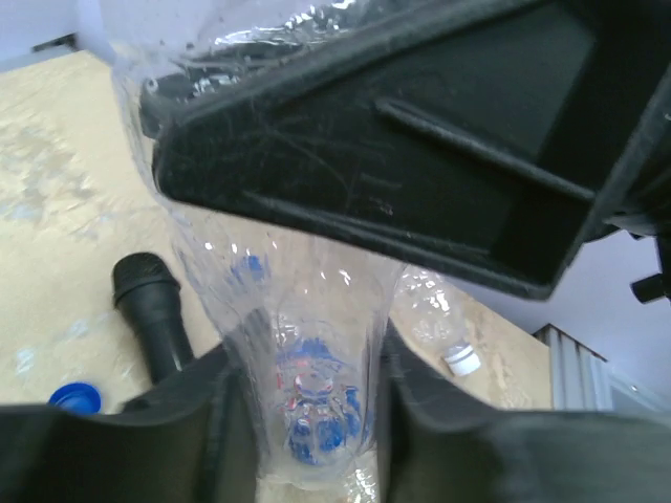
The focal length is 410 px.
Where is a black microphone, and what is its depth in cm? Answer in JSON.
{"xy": [148, 301], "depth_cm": 29.5}
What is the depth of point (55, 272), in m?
0.319
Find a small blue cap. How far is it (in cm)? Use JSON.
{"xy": [76, 397], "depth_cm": 26.8}
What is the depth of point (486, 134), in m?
0.084
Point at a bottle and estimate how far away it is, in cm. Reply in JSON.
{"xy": [427, 301], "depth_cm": 43.5}
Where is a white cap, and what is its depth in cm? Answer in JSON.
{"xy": [464, 362], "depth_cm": 41.8}
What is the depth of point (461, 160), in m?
0.084
